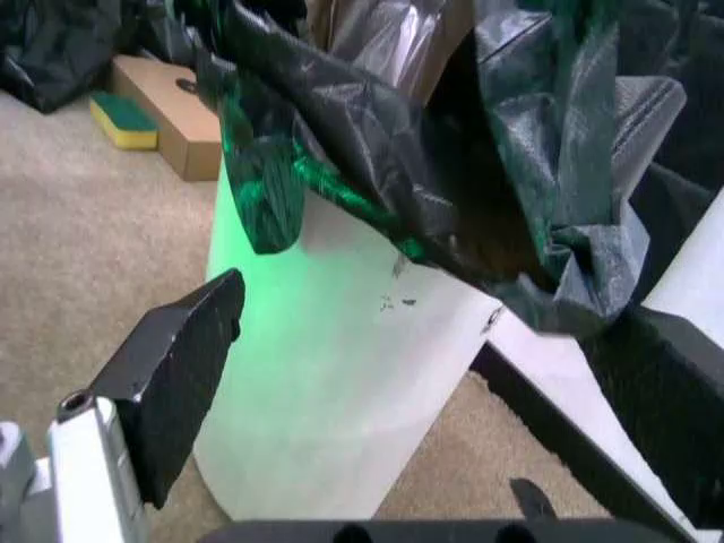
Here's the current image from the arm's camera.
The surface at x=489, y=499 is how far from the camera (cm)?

44.7

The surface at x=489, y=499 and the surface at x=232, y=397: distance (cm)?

33.8

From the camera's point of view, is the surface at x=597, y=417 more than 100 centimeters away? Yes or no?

No

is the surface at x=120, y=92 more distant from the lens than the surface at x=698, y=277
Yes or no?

Yes

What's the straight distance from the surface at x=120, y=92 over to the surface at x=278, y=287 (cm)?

67.8

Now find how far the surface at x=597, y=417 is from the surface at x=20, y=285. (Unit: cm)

71.8

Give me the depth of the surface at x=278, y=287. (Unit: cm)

22.2

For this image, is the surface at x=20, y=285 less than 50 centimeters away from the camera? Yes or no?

Yes

